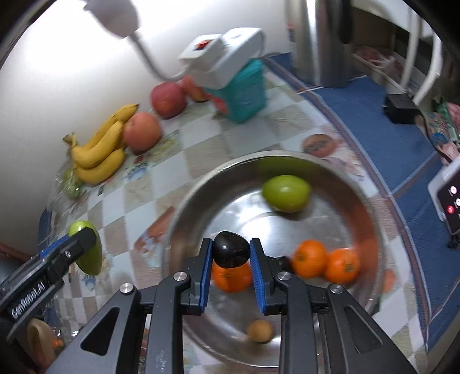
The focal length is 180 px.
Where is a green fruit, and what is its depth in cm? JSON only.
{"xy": [286, 192], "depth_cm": 16.8}
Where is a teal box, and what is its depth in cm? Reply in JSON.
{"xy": [241, 97], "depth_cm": 21.6}
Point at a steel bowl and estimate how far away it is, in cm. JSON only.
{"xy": [227, 200], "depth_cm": 21.2}
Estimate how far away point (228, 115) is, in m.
0.258
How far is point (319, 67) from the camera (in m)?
0.220
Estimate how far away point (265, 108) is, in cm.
25.9
